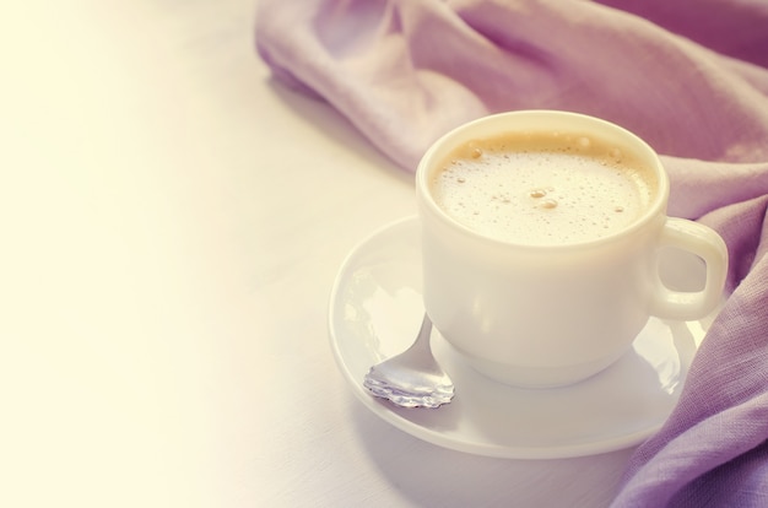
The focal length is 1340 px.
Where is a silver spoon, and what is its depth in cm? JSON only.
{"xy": [411, 376], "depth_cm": 46.7}
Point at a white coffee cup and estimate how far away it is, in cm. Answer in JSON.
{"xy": [553, 275], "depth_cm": 43.3}
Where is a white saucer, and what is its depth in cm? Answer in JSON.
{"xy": [487, 401], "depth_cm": 46.2}
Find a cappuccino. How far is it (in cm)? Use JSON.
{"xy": [542, 188], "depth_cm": 48.4}
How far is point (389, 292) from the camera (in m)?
0.518
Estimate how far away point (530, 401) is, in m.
0.462
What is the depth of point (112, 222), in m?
0.581
